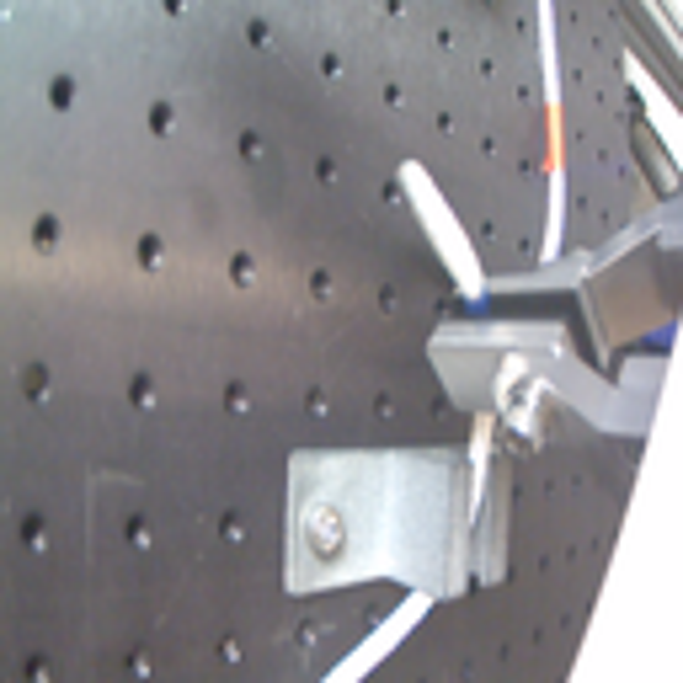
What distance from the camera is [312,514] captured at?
5.79 inches

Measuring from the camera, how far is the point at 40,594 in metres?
0.11

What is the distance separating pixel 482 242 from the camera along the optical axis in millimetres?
199

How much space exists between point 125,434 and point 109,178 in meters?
0.04

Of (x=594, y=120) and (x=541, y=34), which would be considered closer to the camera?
(x=541, y=34)

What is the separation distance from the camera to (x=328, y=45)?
0.16 meters

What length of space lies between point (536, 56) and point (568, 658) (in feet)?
0.68

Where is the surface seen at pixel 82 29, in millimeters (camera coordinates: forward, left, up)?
(116, 59, 55)

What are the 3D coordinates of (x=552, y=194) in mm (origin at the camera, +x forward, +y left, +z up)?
(226, -91, 48)

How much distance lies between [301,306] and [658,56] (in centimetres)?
40.7

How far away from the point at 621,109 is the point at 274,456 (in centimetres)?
24.6

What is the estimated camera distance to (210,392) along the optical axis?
136 millimetres

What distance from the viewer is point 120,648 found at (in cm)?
12.0

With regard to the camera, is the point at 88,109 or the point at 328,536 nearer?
the point at 88,109

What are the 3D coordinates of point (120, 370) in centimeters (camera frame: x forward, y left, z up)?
(12.2, 4.9, -0.4)

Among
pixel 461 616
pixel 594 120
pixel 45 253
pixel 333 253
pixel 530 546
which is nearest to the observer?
pixel 45 253

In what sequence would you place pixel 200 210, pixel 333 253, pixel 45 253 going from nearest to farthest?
pixel 45 253
pixel 200 210
pixel 333 253

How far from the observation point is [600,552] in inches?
10.18

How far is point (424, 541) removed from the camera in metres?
0.15

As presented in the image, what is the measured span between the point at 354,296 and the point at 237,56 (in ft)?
0.20

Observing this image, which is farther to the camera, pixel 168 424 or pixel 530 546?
pixel 530 546

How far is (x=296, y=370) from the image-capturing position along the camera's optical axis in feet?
0.49

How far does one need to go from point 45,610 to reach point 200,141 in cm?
9.1
